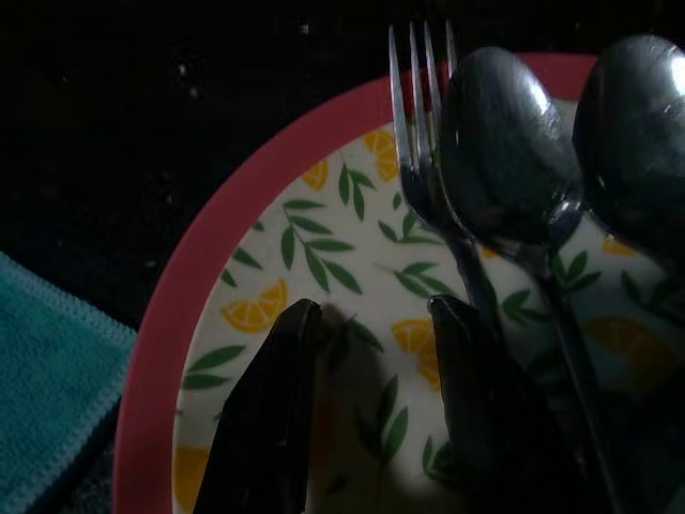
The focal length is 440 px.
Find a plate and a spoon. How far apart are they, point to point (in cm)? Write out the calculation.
Plate: at (324, 230), depth ≈ 12.5 cm
Spoon: at (628, 133), depth ≈ 11.3 cm
Offset across the image ≈ 8.3 cm
Depth offset = 12.5 - 11.3 = 1.2 cm
Distance = √(offset across the image² + depth offset²) = √(8.3² + 1.2²) = 8.4 cm
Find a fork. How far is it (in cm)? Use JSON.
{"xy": [422, 187], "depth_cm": 12.7}
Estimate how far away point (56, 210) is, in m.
0.153
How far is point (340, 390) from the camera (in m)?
0.107
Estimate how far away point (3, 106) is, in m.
0.181
